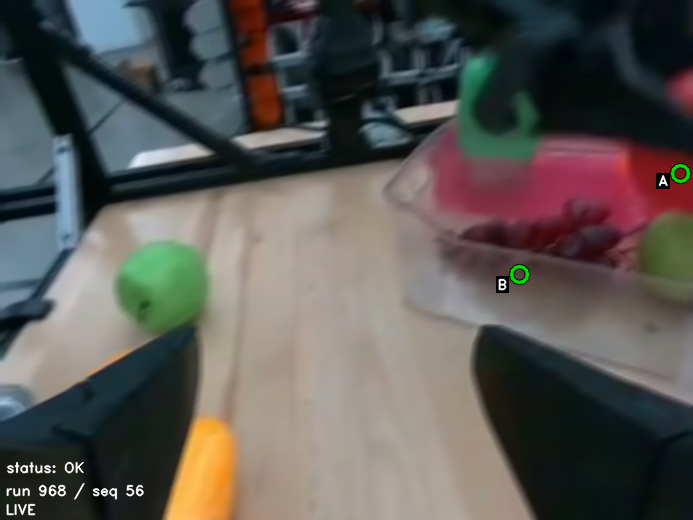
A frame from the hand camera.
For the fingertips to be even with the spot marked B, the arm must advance 275 mm.
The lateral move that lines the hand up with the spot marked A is 192 mm to the right.
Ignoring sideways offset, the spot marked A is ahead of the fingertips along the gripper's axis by 143 mm.
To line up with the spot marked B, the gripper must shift right.
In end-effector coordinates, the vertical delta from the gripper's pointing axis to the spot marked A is 14 mm up.
